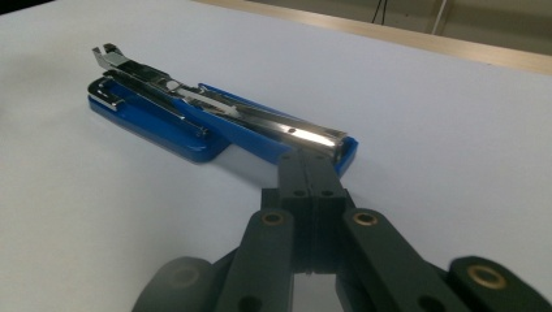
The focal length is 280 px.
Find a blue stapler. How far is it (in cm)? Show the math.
Position in the image: (194, 120)
Edges: (201, 161), (227, 93)
Apparent size = √((227 - 201)² + (161 - 93)²) = 73 px
Physical size ≈ 4.6 cm
Distance = focal length · physical size / apparent size = 280 · 4.6 / 73 = 17.6 cm
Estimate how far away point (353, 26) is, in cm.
39.2
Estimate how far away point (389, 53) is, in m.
0.282
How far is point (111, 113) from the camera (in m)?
0.208
